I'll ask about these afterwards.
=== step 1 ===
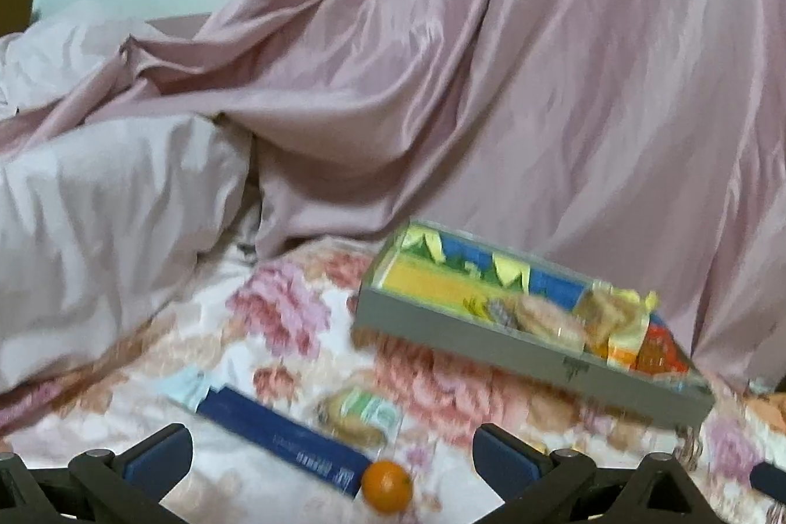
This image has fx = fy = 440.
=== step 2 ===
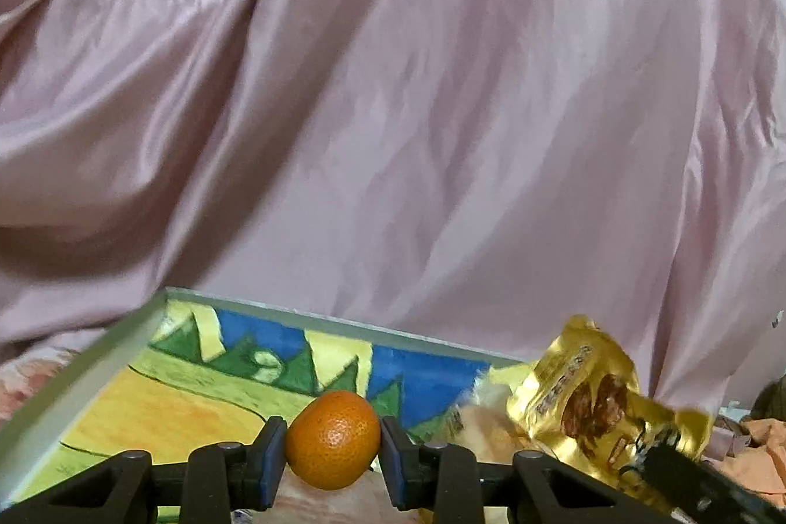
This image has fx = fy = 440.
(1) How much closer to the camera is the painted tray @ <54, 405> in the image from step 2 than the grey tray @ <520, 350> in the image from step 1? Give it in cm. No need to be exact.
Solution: 10 cm
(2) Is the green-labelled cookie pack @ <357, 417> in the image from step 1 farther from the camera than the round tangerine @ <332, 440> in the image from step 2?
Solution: yes
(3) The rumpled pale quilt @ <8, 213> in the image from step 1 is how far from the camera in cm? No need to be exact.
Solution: 21 cm
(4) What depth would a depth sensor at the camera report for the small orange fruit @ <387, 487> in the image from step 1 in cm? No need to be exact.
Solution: 26 cm
